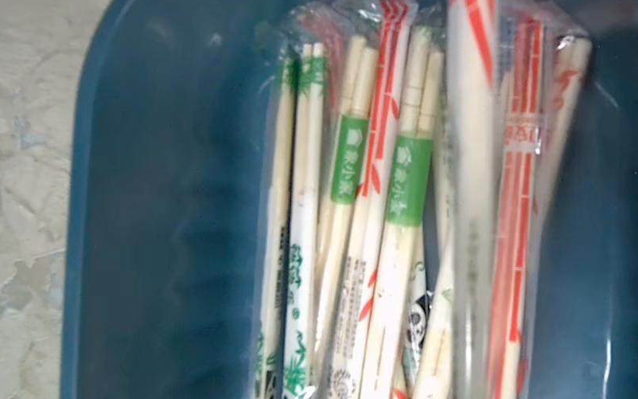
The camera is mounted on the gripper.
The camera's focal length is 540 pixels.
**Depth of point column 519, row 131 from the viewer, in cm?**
Around 16.3 cm.

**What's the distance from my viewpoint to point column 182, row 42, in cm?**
Around 17.5 cm.

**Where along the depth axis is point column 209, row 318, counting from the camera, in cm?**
Around 20.6 cm.

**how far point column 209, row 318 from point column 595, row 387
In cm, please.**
Around 13.4 cm.

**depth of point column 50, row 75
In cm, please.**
Around 25.9 cm.

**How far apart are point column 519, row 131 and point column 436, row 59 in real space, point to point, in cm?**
Around 3.7 cm.

